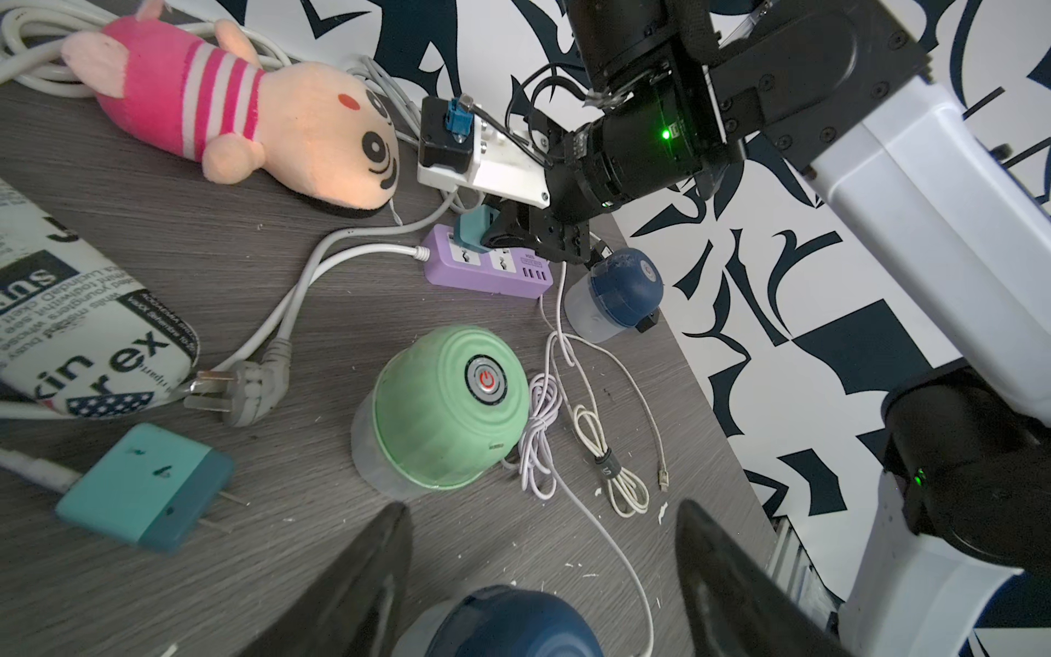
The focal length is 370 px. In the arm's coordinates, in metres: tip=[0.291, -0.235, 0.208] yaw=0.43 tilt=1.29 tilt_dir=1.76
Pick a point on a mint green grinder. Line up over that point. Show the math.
Mint green grinder: pixel (443, 414)
Spot straight below the gripper: (316, 602)
Offset right in the image: about 0.005 m
Offset up in the image: about 0.065 m
Image right, in the arm's axes = (cos(yaw), sin(yaw)) = (cos(0.43), sin(0.43)) = (0.909, 0.417)
Image up, in the arm's axes = (-sin(yaw), cos(yaw)) = (-0.417, 0.909)
Move = offset right * image right + offset up * image up = 0.005 * (0.909, 0.417) + 0.065 * (-0.417, 0.909) = (-0.023, 0.061) m
New position = tip + move = (0.291, -0.235) + (-0.023, 0.061) = (0.268, -0.174) m
Length of the move = sqrt((-0.023)^2 + 0.061^2) = 0.065 m
Lined up before moving (within 0.02 m)? 0.065 >= 0.02, so no
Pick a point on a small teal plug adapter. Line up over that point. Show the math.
Small teal plug adapter: pixel (148, 491)
Spot straight below the gripper: (316, 602)
Offset right in the image: about -0.091 m
Offset up in the image: about 0.030 m
Image right, in the arm's axes = (cos(yaw), sin(yaw)) = (cos(0.43), sin(0.43)) = (0.909, 0.417)
Image up, in the arm's axes = (-sin(yaw), cos(yaw)) = (-0.417, 0.909)
Move = offset right * image right + offset up * image up = -0.091 * (0.909, 0.417) + 0.030 * (-0.417, 0.909) = (-0.095, -0.011) m
New position = tip + move = (0.291, -0.235) + (-0.095, -0.011) = (0.196, -0.246) m
Length of the move = sqrt((-0.095)^2 + (-0.011)^2) = 0.096 m
Lined up before moving (within 0.02 m)? 0.096 >= 0.02, so no
